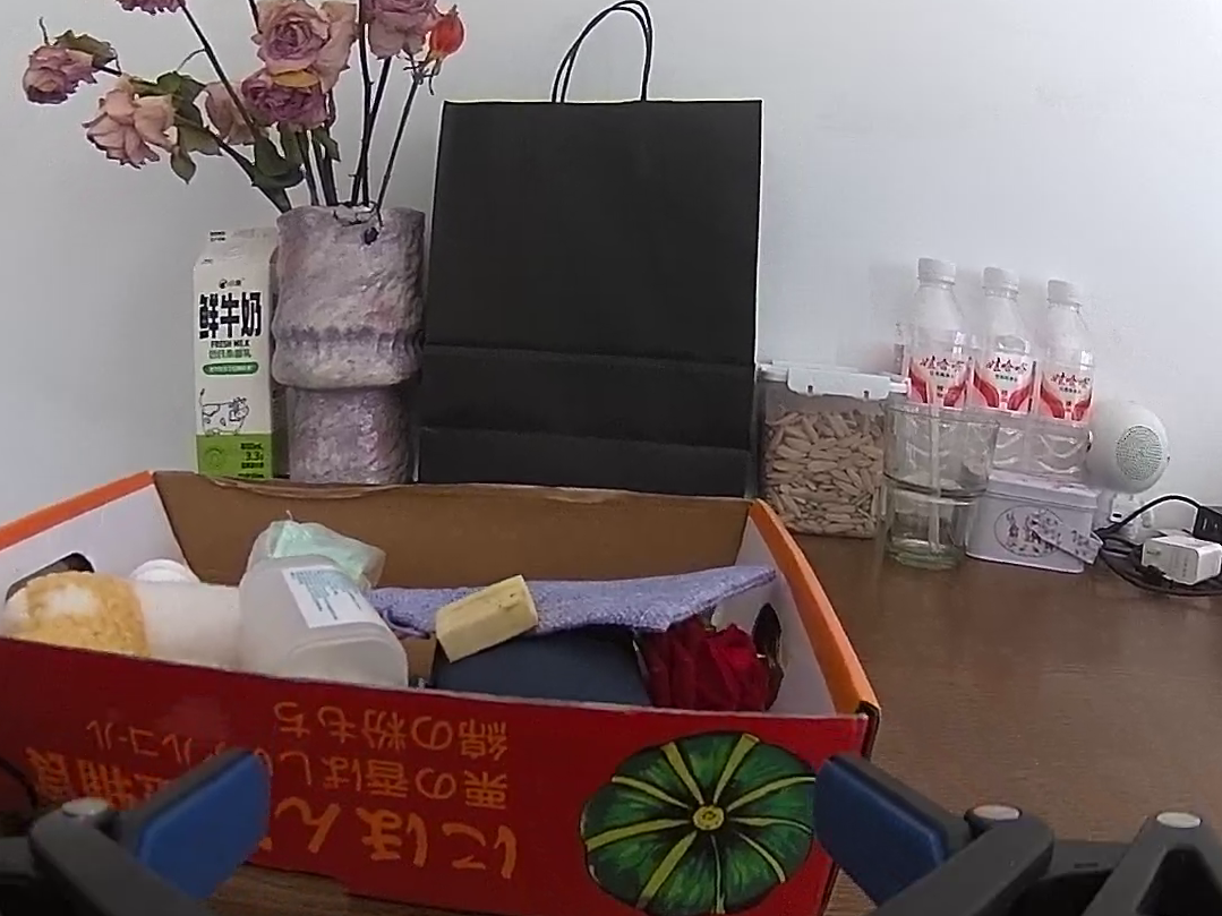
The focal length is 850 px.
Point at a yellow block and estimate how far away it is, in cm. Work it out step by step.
Pixel: (486, 614)
Edge pixels: (435, 638), (533, 599)
Apparent span = √((533 − 435)² + (638 − 599)²) = 105 px
Real span ≈ 3.4 cm
Depth = focal length × real span / apparent span = 850 × 3.4 / 105 = 27.5 cm
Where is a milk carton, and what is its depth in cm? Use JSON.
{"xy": [230, 351], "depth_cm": 70.3}
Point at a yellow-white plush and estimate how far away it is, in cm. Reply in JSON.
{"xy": [91, 614], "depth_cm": 28.4}
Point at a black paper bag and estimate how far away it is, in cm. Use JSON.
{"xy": [595, 297], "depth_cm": 62.2}
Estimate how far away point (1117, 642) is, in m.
0.430
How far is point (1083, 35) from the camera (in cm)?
56.1
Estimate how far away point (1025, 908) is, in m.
0.075
